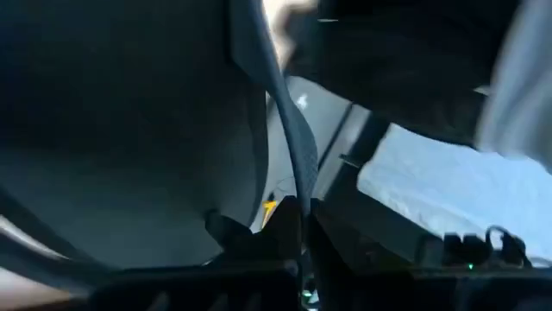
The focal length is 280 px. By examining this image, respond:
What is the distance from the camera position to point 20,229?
13.3 centimetres

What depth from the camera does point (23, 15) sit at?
0.335 feet

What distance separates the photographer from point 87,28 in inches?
4.61

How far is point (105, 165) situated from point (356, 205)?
1930 mm

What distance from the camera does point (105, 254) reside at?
168 millimetres

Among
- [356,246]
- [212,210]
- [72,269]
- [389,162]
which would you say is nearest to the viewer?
[356,246]

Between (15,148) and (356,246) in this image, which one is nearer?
(356,246)

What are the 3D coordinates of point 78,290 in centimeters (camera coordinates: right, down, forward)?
(-11.6, 7.7, 16.1)

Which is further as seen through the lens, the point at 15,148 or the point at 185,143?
the point at 185,143

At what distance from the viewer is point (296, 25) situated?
0.212 m

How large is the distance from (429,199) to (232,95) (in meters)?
1.818

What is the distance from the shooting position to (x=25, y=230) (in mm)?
135

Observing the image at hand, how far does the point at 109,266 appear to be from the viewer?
0.173m

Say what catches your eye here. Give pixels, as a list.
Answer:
- sandal (302, 155)

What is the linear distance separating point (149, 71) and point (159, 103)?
18mm

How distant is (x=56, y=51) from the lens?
0.112 meters

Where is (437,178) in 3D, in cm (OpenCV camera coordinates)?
(97.2, 12.0, 169.2)

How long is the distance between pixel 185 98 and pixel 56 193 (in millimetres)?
81
